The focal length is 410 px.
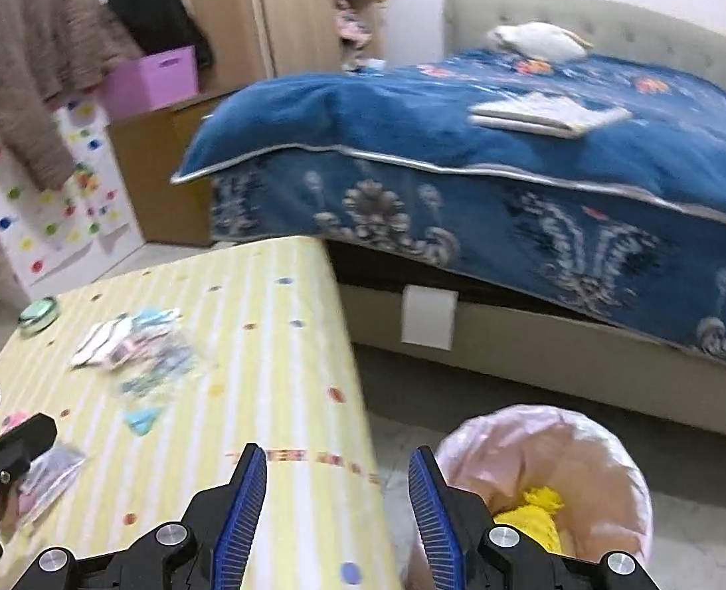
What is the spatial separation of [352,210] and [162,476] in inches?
17.63

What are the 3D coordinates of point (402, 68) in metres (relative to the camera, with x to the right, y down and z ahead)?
(0.130, -0.702, 1.124)

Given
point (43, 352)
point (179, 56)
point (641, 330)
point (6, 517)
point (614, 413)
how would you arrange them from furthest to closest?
point (179, 56), point (614, 413), point (641, 330), point (43, 352), point (6, 517)

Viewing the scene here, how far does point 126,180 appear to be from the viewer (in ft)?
4.983

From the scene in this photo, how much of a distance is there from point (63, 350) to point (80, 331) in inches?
1.35

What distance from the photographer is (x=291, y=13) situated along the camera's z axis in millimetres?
1451

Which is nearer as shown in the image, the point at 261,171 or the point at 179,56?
the point at 261,171

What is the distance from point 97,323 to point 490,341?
22.68 inches

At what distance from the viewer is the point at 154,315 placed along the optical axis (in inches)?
15.58

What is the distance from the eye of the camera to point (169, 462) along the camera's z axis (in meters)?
0.254

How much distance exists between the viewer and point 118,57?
1229 millimetres

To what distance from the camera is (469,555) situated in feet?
0.226

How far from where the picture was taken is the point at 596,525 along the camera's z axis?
0.393 m

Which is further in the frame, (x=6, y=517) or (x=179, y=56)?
(x=179, y=56)

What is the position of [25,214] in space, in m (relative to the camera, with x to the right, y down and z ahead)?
(-1.243, -0.364, 1.133)

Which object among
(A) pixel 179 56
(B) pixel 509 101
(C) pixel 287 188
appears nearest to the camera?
(B) pixel 509 101

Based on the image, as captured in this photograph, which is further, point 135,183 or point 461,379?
point 135,183

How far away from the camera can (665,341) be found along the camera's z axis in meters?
0.464

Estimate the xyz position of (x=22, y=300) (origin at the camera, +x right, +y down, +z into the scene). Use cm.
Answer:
(-141.9, -4.0, 128.5)

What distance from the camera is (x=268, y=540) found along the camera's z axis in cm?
20.4

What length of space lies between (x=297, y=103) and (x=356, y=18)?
81.02 inches

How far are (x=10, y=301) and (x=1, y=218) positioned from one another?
0.596 meters

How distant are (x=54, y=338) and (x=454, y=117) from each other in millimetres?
581
